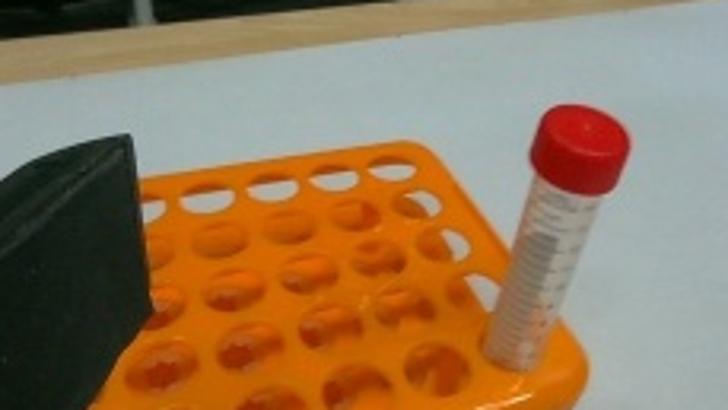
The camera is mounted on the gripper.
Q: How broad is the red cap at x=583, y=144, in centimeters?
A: Best guess: 1.9 cm.
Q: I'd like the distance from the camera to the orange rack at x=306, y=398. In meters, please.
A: 0.173 m or so.
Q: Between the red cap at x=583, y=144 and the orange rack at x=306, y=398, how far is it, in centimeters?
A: 9.3 cm or so.
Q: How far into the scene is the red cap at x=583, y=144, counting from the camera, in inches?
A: Somewhere near 5.9 in.
